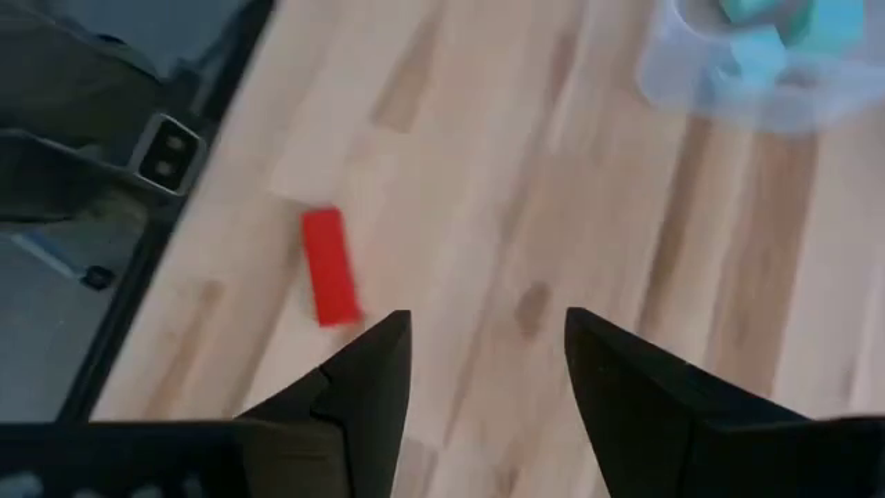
**Question:** Treating the image as a 2D array with row 0 at the bottom, is the red bar block at 336,302 in a lower-numbered row than the teal cube at 824,33?
**Answer:** yes

**Question:** Turn the image a quarter turn counterclockwise. Which of the teal cube at 824,33 or the red bar block at 336,302 would then be further left?
**Answer:** the teal cube

**Question:** If the arm picks up the red bar block at 336,302 and sets it down on the teal cube at 824,33, is its sideways motion in the image rightward?
**Answer:** yes

**Question:** Suppose a hand presses on the camera-view left side of the teal cube at 824,33 and shoves it sideways; will the teal cube at 824,33 go toward the gripper or away from the gripper?
**Answer:** away from the gripper

**Question:** If this photo were printed as a transparency, would the white bin at 827,87 appear on the left or right when viewed face-down?
**Answer:** left

